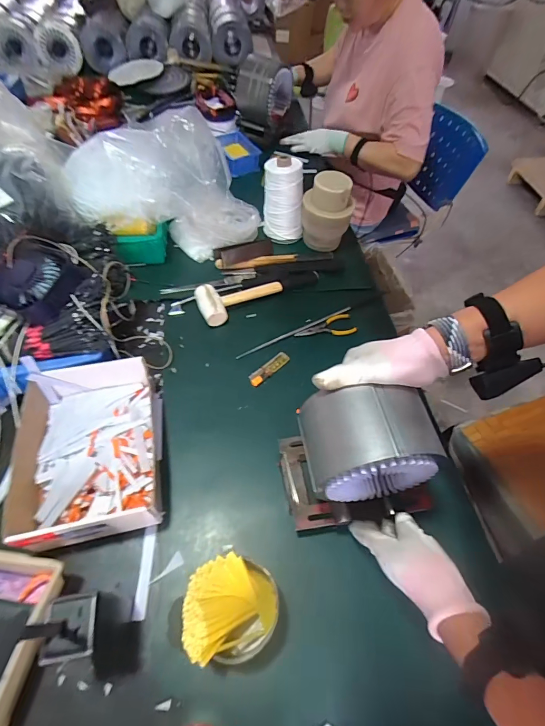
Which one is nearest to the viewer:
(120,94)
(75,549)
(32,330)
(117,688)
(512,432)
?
(117,688)

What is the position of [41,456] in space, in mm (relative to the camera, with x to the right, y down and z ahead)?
(-337, 136, 530)

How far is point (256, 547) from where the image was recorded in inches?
19.78

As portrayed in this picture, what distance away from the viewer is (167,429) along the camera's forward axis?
0.597 m

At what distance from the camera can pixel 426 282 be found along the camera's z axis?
198.8cm

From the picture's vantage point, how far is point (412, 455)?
0.374m

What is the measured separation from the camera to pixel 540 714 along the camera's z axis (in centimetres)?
26.3

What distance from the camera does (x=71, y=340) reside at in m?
0.566

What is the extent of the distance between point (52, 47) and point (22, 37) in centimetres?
10.2

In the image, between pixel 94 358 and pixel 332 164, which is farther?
pixel 332 164

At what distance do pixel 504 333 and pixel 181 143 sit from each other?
0.619m

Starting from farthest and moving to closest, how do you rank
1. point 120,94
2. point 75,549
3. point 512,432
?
point 120,94, point 512,432, point 75,549

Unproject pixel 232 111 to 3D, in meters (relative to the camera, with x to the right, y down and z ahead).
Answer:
(-0.143, -0.895, 1.293)

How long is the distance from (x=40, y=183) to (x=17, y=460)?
0.458 metres

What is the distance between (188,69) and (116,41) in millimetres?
309

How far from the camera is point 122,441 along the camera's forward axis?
0.553 metres

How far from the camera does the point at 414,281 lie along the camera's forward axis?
1.967 metres

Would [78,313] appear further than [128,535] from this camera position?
Yes

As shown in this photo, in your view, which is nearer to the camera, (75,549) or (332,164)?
(75,549)

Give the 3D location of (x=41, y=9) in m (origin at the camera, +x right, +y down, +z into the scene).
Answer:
(-1.005, -1.536, 1.580)

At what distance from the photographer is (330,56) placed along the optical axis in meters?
1.219

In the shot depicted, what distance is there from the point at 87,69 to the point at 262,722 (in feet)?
6.998

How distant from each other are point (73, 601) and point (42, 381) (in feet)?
1.089
